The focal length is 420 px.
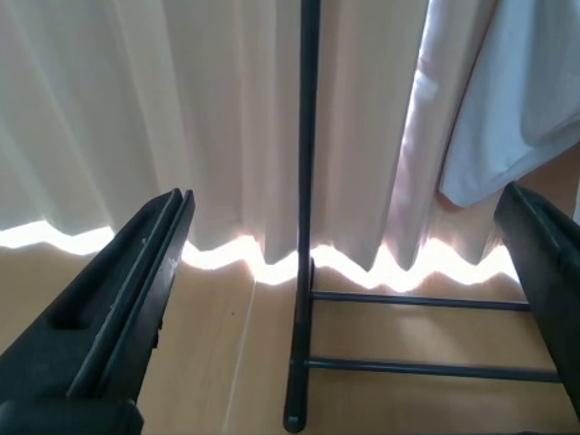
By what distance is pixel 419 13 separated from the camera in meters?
0.602

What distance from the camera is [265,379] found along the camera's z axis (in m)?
0.807

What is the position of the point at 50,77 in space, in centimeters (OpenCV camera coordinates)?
(-42.2, -24.7, 76.3)

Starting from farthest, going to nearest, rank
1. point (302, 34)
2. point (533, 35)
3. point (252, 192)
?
point (252, 192)
point (533, 35)
point (302, 34)

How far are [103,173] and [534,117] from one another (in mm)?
822

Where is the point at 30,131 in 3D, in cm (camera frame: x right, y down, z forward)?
(-52.0, -17.1, 86.7)

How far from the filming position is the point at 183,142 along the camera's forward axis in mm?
812

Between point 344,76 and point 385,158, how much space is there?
0.554 feet

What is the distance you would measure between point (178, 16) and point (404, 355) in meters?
0.731

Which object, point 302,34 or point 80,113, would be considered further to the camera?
point 80,113

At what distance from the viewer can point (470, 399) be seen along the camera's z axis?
756 mm

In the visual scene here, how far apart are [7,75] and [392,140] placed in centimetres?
70.6

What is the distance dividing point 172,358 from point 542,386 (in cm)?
71.8

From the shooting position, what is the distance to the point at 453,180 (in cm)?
81.5

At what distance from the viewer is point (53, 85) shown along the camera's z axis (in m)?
0.771

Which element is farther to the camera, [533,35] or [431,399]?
[431,399]

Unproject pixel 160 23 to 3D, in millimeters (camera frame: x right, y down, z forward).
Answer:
(-199, -298, 657)

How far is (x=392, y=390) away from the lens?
77.7 cm

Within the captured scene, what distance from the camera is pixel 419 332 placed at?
868mm

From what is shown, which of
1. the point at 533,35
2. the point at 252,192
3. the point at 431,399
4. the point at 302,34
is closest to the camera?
the point at 302,34

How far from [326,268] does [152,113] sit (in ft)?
1.687

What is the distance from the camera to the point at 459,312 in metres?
0.899
